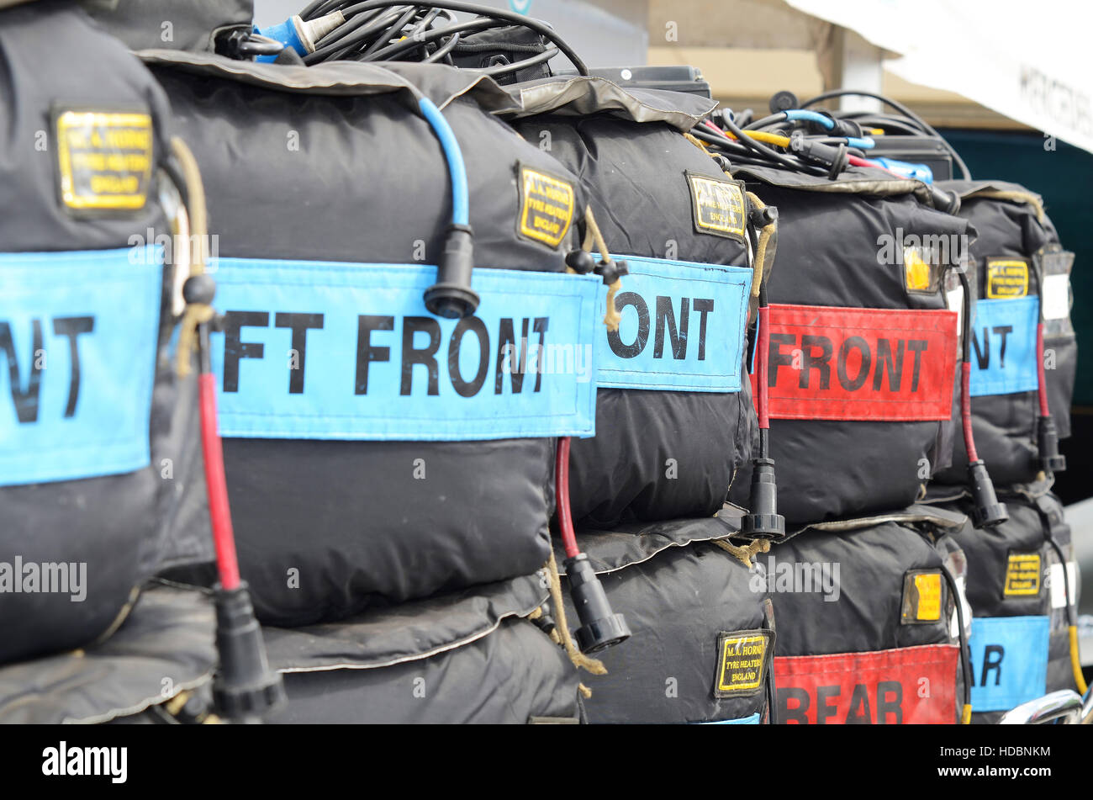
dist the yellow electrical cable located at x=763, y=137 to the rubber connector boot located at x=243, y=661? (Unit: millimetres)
approx 1098 millimetres

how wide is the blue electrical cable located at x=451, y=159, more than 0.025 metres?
No.

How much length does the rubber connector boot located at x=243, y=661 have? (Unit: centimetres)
Roughly 8.4 centimetres at its longest.

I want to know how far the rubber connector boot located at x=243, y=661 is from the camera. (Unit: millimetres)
Looks like 1145 millimetres.

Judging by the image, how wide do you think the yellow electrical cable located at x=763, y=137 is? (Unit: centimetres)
Probably around 1.2 centimetres.

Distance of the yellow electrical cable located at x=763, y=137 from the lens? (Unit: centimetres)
Around 204.6 centimetres.

